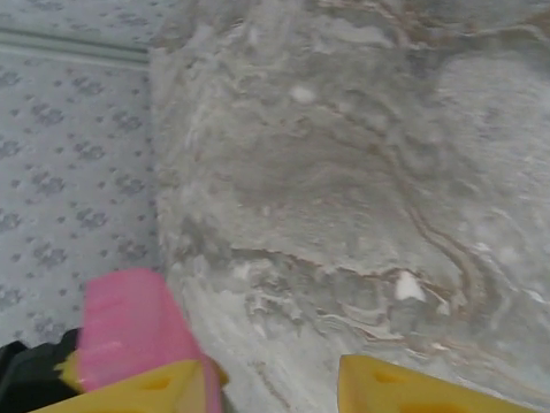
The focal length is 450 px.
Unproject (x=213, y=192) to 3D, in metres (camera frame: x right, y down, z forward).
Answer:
(-0.073, -0.016, 0.530)

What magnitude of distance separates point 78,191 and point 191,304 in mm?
302

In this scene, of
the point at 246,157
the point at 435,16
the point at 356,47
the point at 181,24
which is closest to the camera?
the point at 435,16

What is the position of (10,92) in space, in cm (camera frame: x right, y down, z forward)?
(-42.5, -18.4, 71.1)

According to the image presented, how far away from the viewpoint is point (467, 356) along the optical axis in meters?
0.236

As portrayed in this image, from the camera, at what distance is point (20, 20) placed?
698 millimetres

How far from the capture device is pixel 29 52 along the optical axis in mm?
731

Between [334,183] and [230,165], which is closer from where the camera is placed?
[334,183]

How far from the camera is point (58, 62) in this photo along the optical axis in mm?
755

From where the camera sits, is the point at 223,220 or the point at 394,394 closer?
the point at 394,394

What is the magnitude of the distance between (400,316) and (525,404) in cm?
8.2

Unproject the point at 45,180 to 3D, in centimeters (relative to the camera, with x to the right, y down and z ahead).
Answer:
(-37.2, -4.3, 71.8)

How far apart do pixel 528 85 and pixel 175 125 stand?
51.4 centimetres

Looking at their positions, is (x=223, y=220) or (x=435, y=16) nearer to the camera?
(x=435, y=16)

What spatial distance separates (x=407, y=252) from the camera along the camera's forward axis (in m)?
0.272

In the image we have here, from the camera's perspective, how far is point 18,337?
0.667 m

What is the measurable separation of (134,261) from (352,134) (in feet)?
1.841

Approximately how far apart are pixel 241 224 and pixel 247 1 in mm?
225

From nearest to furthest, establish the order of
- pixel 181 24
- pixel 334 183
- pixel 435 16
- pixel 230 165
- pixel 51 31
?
pixel 435 16, pixel 334 183, pixel 230 165, pixel 181 24, pixel 51 31

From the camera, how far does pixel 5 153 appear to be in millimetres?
695

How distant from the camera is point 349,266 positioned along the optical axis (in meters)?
0.319

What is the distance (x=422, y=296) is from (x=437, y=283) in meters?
0.014

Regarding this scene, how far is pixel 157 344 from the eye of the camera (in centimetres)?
11.7
